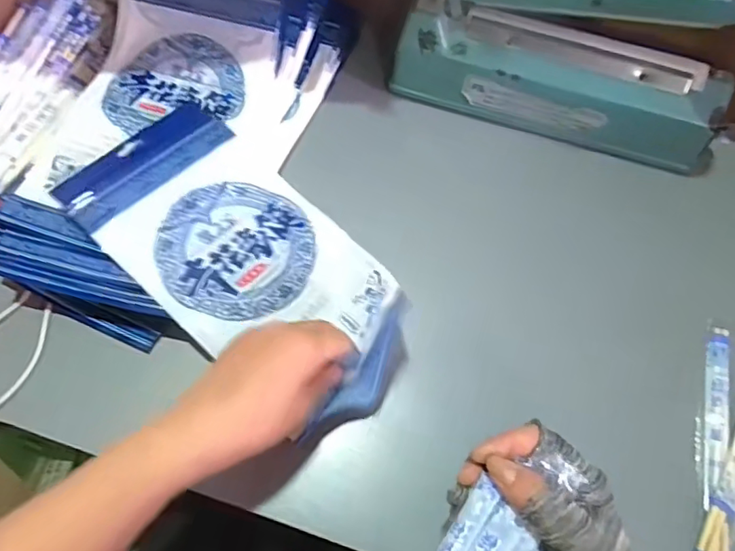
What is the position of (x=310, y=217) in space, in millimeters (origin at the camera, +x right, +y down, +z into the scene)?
(-50, -51, 470)

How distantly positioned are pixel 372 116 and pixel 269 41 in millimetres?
127

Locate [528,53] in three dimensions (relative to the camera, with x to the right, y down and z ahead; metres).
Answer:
(0.147, -0.202, 0.490)

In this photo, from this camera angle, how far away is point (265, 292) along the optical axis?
430mm

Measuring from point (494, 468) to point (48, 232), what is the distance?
381 millimetres

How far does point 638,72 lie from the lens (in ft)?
1.556

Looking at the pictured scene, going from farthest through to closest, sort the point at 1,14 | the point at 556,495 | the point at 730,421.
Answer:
1. the point at 1,14
2. the point at 730,421
3. the point at 556,495

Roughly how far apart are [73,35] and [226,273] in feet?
1.027

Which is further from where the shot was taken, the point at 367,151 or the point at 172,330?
the point at 367,151

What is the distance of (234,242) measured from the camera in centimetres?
44.9

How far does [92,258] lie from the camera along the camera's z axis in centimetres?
43.2

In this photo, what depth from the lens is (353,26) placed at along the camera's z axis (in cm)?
57.6

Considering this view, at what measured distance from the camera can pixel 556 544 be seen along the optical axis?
0.907 ft

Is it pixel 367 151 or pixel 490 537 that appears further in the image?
pixel 367 151

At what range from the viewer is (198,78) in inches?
20.48

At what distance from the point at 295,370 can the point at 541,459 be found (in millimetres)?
157

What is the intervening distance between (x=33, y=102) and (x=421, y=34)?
0.369 metres

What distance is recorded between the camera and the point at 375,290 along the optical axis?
1.426 feet

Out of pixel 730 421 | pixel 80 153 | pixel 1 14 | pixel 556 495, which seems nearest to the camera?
pixel 556 495

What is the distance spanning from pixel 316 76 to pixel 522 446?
408mm

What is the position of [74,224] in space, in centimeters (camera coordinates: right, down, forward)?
(-23.4, -4.1, 43.6)

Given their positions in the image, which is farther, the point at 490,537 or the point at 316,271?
the point at 316,271

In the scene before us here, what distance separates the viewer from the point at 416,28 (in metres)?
0.494
